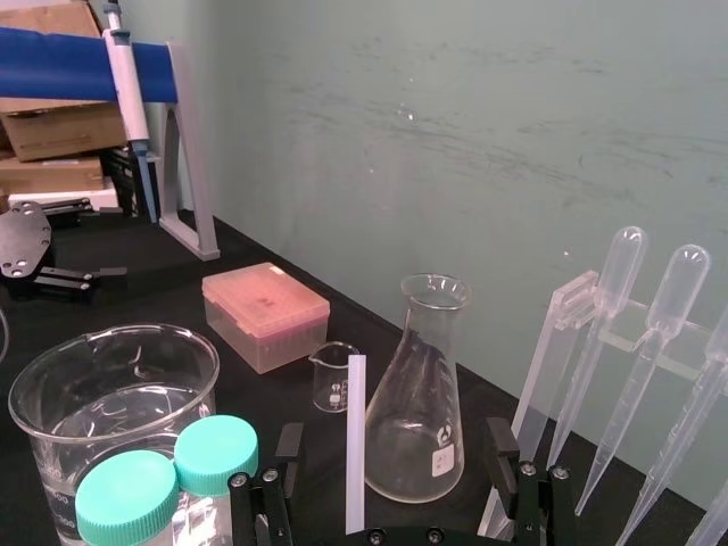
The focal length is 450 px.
[request] Can you tell how far pixel (x=27, y=266) is from the camera?
(1) 32.0 centimeters
(2) 51.7 centimeters
[reply] 1
[request] Can you tell how far pixel (x=159, y=71) is from the camera?
(1) 55.8 centimeters
(2) 32.8 centimeters
[reply] 1
[request] Can you tell how far pixel (x=553, y=287) is from the camera?
(1) 65.4 centimeters
(2) 34.8 centimeters
[reply] 1
[request] Can you tell how far pixel (x=198, y=296) is from the camera?
(1) 54.2 centimeters
(2) 14.2 centimeters
(3) 27.7 centimeters
(4) 7.2 centimeters
[reply] 1
